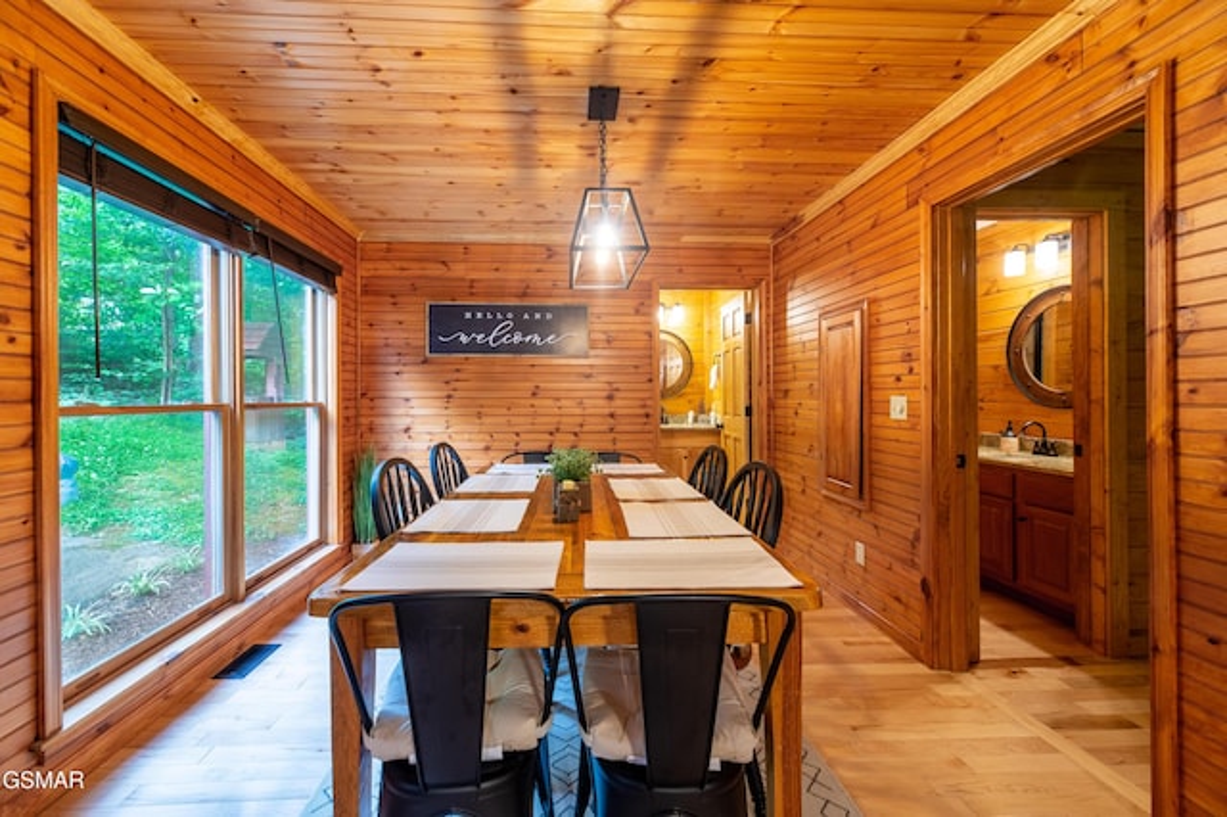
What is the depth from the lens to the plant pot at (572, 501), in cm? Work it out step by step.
Opposite edges: (572, 479), (572, 522)
True size across the view ≈ 14.4 cm
Apparent size = 522 - 479 = 43 px
Focal length ≈ 570 px
Distance from the camera = focal length * true size / apparent size = 570 * 14.4 / 43 = 190.9 cm
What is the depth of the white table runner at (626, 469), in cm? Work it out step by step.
Opposite edges: (595, 470), (663, 468)
True size across the view ≈ 38.6 cm
Apparent size = sqrt((663 - 595)^2 + (470 - 468)^2) = 68 px
Distance from the camera = focal length * true size / apparent size = 570 * 38.6 / 68 = 323.6 cm
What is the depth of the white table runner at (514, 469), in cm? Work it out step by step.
Opposite edges: (488, 469), (549, 469)
True size across the view ≈ 34.5 cm
Apparent size = 549 - 488 = 61 px
Distance from the camera = focal length * true size / apparent size = 570 * 34.5 / 61 = 322.4 cm
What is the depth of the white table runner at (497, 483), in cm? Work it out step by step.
Opposite edges: (461, 483), (537, 483)
True size across the view ≈ 36.3 cm
Apparent size = 537 - 461 = 76 px
Distance from the camera = focal length * true size / apparent size = 570 * 36.3 / 76 = 272.2 cm
